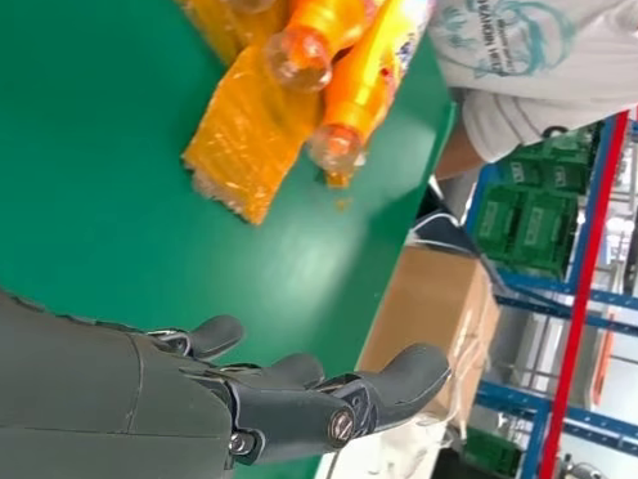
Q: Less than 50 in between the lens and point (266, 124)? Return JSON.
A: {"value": true}
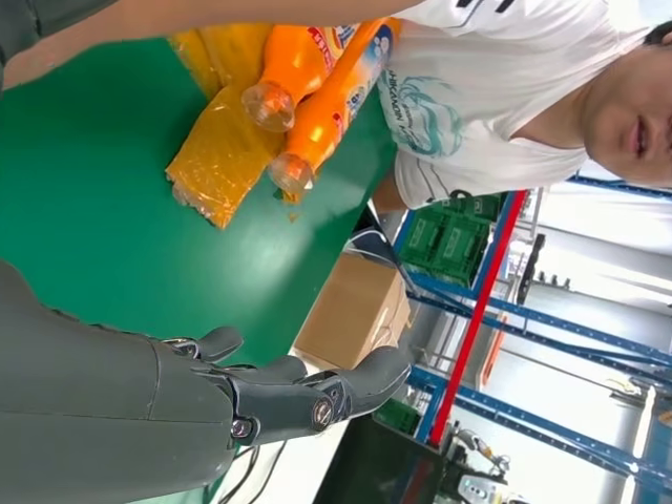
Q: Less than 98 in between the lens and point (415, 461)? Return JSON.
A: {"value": true}
